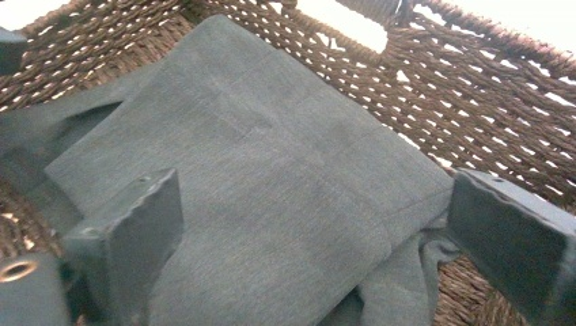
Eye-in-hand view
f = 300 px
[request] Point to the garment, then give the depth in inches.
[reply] (258,169), 7.5 inches
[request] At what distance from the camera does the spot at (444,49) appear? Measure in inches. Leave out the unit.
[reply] 6.8
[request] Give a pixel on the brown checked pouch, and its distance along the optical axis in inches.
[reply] not found
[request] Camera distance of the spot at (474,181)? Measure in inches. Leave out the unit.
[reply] 3.1
